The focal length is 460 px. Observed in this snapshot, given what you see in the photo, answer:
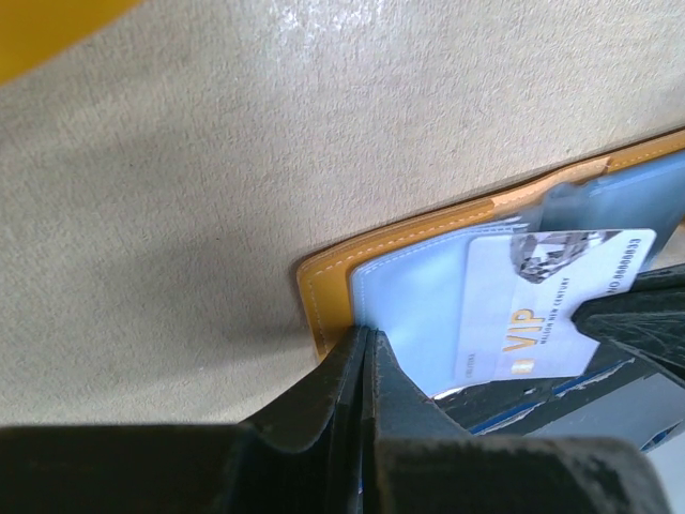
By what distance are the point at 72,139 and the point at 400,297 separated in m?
0.088

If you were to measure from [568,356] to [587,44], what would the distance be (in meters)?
0.113

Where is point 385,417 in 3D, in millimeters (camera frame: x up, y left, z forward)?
(-27, -7, 78)

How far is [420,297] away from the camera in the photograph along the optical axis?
0.137 m

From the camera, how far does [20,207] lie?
86mm

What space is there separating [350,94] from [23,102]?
54 mm

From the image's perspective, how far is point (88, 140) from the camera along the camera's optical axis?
82mm

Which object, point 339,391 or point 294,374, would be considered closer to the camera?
point 339,391

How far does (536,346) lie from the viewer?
16.3 centimetres

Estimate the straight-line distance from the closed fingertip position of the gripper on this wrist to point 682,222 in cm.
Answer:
14.5

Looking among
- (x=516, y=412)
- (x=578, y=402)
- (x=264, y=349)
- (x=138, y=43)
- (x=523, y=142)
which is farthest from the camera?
(x=578, y=402)

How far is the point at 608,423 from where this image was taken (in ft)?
1.294

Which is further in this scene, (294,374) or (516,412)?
(516,412)

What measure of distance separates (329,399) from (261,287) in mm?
44

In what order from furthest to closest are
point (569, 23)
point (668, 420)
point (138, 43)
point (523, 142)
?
1. point (668, 420)
2. point (523, 142)
3. point (569, 23)
4. point (138, 43)

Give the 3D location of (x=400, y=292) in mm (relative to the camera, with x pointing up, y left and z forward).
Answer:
(-10, -17, 133)

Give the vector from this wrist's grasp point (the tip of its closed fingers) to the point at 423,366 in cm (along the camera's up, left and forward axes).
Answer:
(-1.4, -2.1, 1.5)

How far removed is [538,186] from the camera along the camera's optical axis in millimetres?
129

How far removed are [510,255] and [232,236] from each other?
79mm

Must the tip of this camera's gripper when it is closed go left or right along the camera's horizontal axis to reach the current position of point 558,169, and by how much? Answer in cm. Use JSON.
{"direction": "right", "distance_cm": 5.7}

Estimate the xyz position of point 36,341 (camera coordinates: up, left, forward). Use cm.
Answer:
(-1.9, 6.7, 10.7)

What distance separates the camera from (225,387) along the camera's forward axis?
5.75 inches

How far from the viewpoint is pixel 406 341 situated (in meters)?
0.149

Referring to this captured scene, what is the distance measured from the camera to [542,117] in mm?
116

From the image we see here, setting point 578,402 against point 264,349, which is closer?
point 264,349

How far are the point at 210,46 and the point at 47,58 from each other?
0.91 inches

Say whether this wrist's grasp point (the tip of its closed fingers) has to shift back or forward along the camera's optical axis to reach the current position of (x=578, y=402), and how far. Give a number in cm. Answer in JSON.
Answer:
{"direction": "forward", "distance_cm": 15.5}
